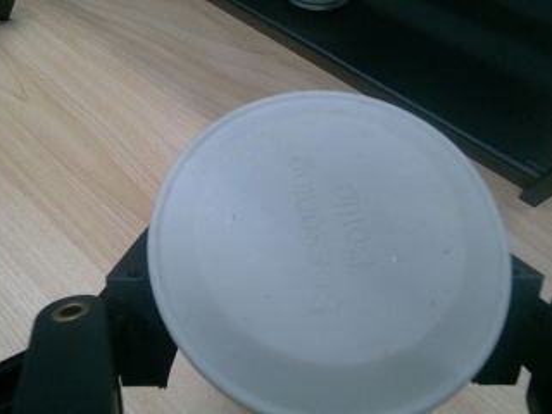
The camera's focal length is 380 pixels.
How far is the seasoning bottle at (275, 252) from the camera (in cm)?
7.2
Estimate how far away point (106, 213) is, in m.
0.22
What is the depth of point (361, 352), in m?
0.06
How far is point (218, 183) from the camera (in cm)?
7.7
